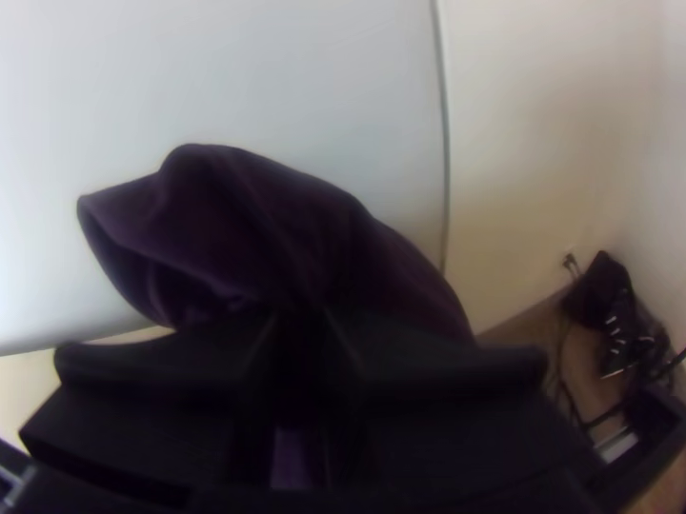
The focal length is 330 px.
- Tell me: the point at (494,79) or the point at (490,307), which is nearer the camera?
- the point at (494,79)
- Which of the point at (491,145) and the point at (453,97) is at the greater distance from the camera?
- the point at (491,145)
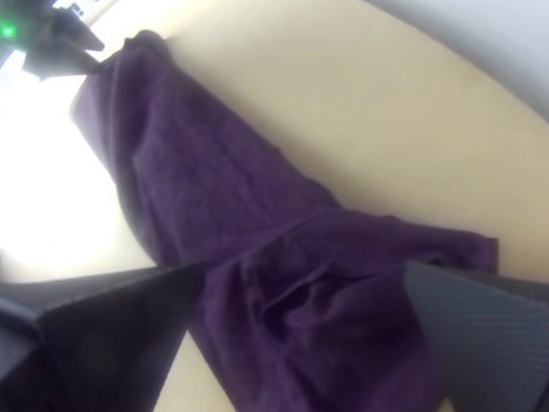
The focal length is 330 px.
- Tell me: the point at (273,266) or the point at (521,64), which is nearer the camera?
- the point at (273,266)
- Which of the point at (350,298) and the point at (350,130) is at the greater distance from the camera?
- the point at (350,130)
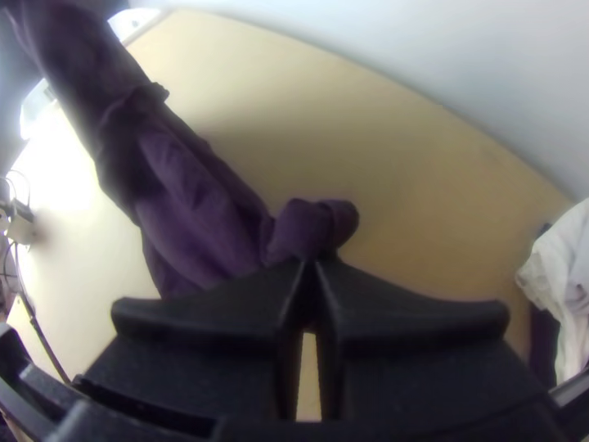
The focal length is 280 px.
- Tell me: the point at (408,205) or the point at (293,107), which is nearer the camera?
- the point at (408,205)
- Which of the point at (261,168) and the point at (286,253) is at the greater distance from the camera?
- the point at (261,168)
